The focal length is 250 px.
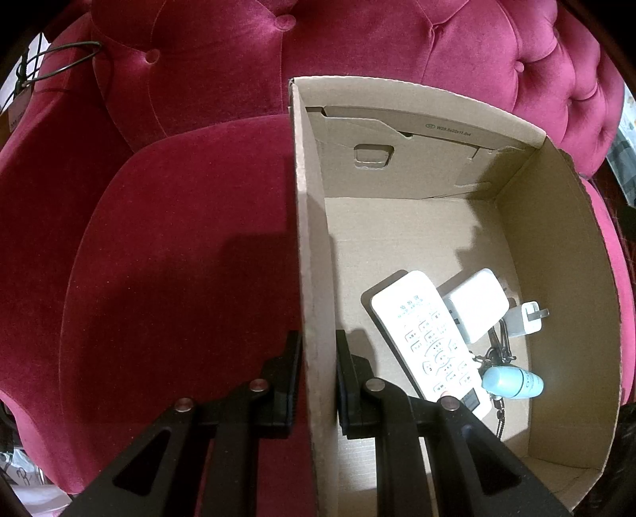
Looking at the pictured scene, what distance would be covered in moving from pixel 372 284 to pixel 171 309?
0.17 meters

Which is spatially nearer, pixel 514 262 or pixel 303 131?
pixel 303 131

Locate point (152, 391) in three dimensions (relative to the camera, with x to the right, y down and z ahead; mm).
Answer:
(-132, 95, 151)

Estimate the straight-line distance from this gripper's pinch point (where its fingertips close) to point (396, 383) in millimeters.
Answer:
79

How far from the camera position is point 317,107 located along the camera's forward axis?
0.402 feet

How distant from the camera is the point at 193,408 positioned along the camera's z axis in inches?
2.48

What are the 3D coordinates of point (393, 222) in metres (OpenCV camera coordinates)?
(0.069, -0.045, 0.203)

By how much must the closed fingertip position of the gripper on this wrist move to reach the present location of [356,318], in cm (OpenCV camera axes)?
(3.1, -0.3, 4.5)

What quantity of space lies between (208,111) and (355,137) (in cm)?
25.0

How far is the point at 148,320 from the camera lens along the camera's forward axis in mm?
174

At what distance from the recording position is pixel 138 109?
0.23 meters

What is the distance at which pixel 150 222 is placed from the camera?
0.700 feet

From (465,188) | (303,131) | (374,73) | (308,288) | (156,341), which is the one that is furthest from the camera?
(374,73)

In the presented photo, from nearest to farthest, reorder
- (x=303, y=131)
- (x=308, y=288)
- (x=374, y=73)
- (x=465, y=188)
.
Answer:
1. (x=308, y=288)
2. (x=303, y=131)
3. (x=465, y=188)
4. (x=374, y=73)

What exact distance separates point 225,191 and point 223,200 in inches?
0.48

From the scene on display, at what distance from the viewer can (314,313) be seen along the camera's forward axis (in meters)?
0.07

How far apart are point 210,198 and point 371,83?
18.2cm

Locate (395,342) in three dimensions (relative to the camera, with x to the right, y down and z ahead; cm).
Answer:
(5.2, 4.3, 14.7)

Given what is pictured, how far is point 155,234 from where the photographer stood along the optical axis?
0.21 m

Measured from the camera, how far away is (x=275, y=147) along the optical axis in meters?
0.25

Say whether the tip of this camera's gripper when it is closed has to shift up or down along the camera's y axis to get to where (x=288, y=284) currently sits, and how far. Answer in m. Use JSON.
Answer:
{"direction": "up", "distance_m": 0.027}

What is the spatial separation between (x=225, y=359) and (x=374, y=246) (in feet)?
0.48

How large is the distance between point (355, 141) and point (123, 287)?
24.0 centimetres

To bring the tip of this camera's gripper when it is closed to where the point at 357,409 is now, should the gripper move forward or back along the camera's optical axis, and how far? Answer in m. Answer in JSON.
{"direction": "back", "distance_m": 0.061}

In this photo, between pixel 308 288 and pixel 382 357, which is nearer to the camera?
pixel 308 288

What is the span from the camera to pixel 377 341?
6.66 inches

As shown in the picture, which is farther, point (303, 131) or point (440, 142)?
point (440, 142)
